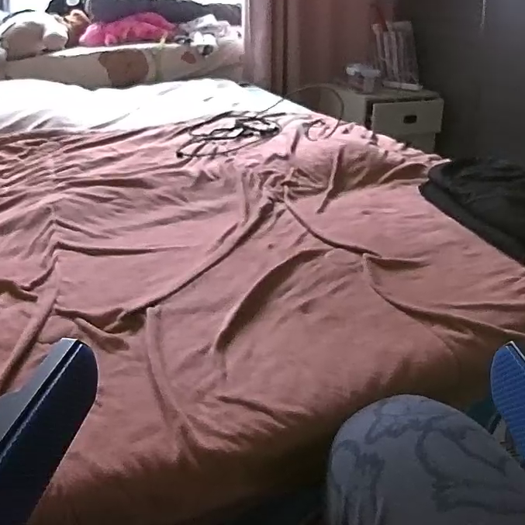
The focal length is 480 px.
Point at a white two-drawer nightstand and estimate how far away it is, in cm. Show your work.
Pixel: (408, 117)
Opposite edges: (317, 89), (440, 124)
Size in pixels = √((440 - 317)² + (124 - 89)²) = 128 px
Physical size ≈ 56.2 cm
Depth = focal length × physical size / size in pixels = 480 × 56.2 / 128 = 210.8 cm
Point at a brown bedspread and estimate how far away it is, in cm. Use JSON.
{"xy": [270, 288], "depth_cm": 58.6}
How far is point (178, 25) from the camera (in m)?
2.006
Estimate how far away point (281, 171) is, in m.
0.938
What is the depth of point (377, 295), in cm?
57.4
